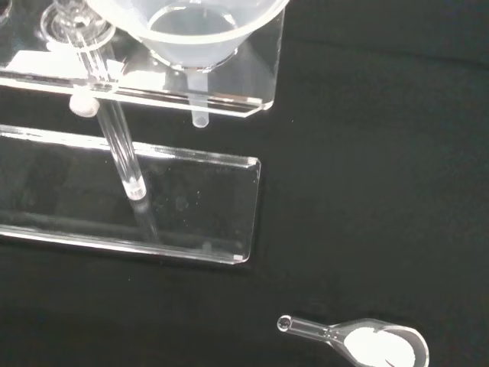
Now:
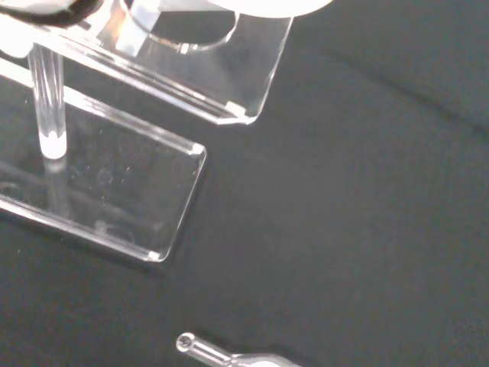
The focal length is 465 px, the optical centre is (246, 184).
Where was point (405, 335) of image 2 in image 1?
out of view
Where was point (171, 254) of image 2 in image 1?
[252, 254]
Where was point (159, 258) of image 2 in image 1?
[243, 259]
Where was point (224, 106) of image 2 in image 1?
[246, 101]
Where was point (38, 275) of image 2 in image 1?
[150, 295]
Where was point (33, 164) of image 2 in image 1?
[123, 208]
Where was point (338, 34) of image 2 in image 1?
[351, 28]
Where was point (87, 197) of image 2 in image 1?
[172, 224]
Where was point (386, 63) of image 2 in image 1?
[404, 39]
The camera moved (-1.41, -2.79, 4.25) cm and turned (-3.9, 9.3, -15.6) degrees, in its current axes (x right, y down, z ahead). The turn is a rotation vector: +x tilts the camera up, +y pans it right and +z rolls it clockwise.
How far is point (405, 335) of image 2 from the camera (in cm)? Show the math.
In image 1: out of view, so can't triangulate
Depth by eye ≈ 36.9 cm
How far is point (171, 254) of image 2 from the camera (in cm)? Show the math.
In image 1: (252, 254)
Lens distortion: small
Corrected for the turn = (252, 254) rotated by (3.9, -9.3, 15.6) degrees = (162, 212)
Disparity in y = 212 − 254 = -42 px
Pixels from centre = 212 − 184 = 28 px
Depth = (focal length × move down − pixels from centre × move ahead) / disparity = (465 × (-2.79) − 28 × 4.25) / (-42) = (-1297.35 − 119) / (-42) = -1416.35 / (-42) = 33.7 cm
